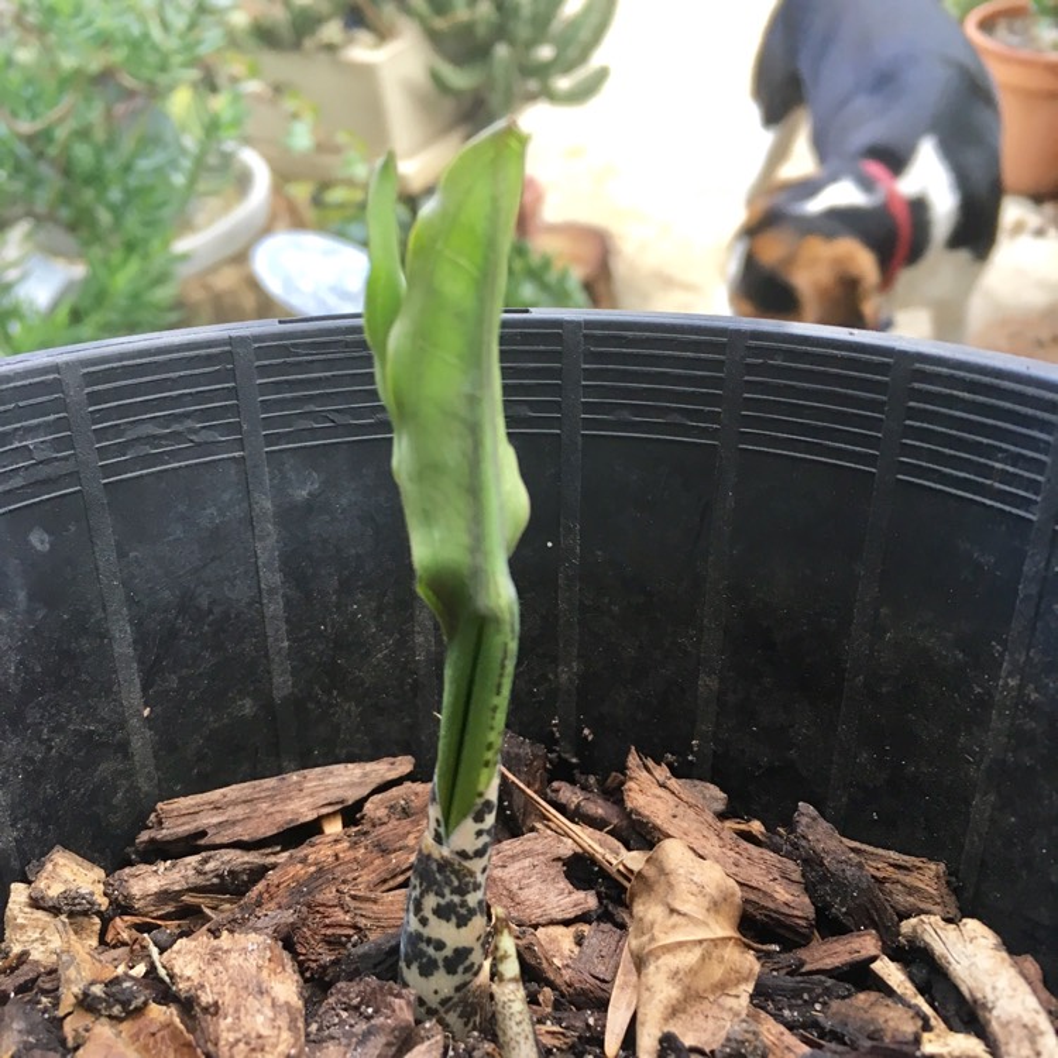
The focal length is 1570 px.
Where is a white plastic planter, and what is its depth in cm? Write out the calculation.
Location: (360, 109)
Edges: (253, 100), (461, 114)
Size in the image = sqrt((461 - 253)**2 + (114 - 100)**2) = 208 px
True size ~ 32.0 cm
Distance from the camera = focal length * true size / size in the image = 1570 * 32.0 / 208 = 241.5 cm
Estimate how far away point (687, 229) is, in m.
2.604
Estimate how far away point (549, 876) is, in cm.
121.2
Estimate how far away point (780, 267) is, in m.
1.864
